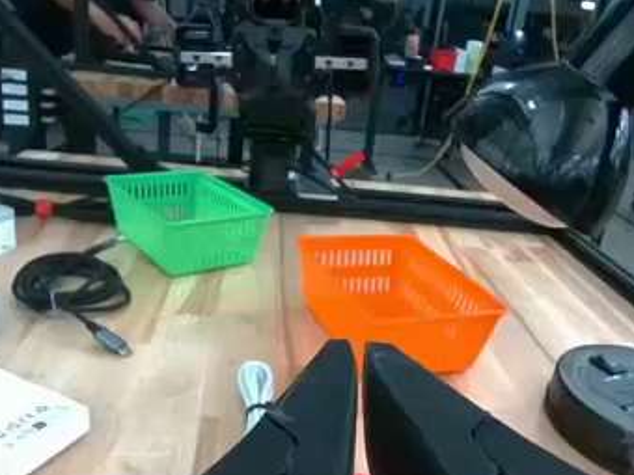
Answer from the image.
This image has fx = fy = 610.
In this image, the depth of the point at column 198, row 302 is roughly 50.3 centimetres.
Of the point at column 489, row 218 and the point at column 424, row 144, the more distant from the viewpoint is the point at column 424, row 144.
The distance from the point at column 319, row 237 to the point at column 491, row 254 is 27.5 centimetres.
Between the point at column 491, row 254 and the point at column 90, row 56, the one more in the foreground is the point at column 491, row 254.
Seen from the camera, of the point at column 319, row 237 and the point at column 129, row 459 the further one is the point at column 319, row 237.
The point at column 90, row 56 and the point at column 489, row 218 sit about 140.3 centimetres from each other.
Straight-line distance, the point at column 198, row 302 to the point at column 424, row 144: 356.8 centimetres.
